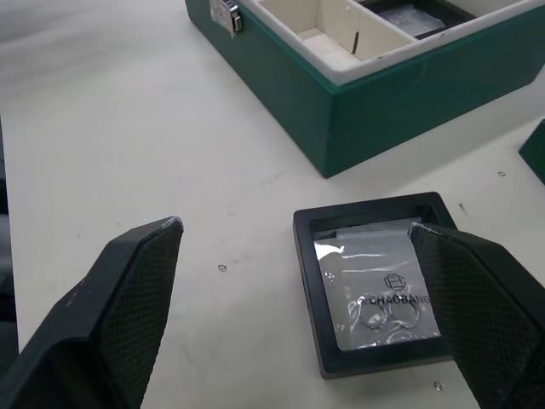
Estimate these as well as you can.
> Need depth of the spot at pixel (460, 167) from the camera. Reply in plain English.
The distance between the lens and the spot at pixel (460, 167) is 18.5cm.
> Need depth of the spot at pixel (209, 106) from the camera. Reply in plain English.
The distance between the lens and the spot at pixel (209, 106) is 22.9cm.
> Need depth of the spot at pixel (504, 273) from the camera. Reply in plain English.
The distance between the lens and the spot at pixel (504, 273) is 6.7cm.
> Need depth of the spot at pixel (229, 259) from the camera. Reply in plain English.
The distance between the lens and the spot at pixel (229, 259) is 16.1cm.
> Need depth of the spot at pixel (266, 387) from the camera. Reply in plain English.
The distance between the lens and the spot at pixel (266, 387) is 12.9cm.
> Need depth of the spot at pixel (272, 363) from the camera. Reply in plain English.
The distance between the lens and the spot at pixel (272, 363) is 13.4cm.
